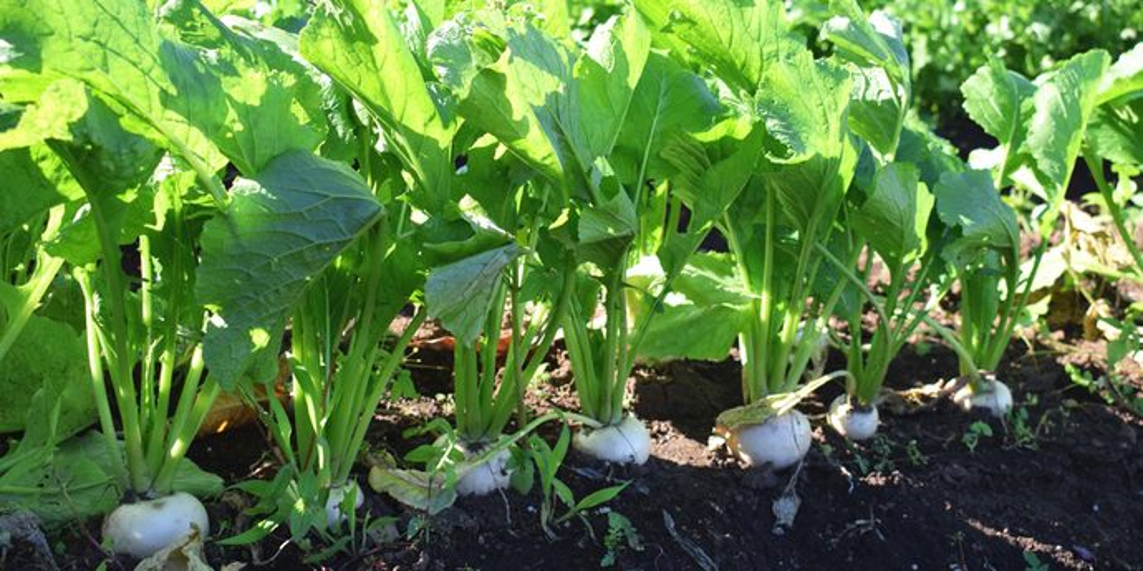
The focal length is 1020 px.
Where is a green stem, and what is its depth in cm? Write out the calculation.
Position in the image: (120, 355)
Edge pixels: (90, 186), (139, 490)
Span in the image = √((139 − 90)² + (490 − 186)²) = 308 px
True span ≈ 20.8 cm
Distance = focal length × true span / span in the image = 1020 × 20.8 / 308 = 68.9 cm
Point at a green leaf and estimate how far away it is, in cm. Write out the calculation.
Position in the image: (274, 254)
Edge pixels: (207, 364), (330, 161)
Span in the image = √((330 − 207)² + (364 − 161)²) = 237 px
True span ≈ 14.3 cm
Distance = focal length × true span / span in the image = 1020 × 14.3 / 237 = 61.5 cm
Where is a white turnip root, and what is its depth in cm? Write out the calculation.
Position in the image: (153, 523)
Edge pixels: (103, 537), (206, 510)
Span in the image = √((206 − 103)² + (537 − 510)²) = 106 px
True span ≈ 7.0 cm
Distance = focal length × true span / span in the image = 1020 × 7.0 / 106 = 67.4 cm
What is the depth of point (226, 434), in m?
0.89
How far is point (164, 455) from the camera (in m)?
0.71
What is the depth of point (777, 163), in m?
0.83
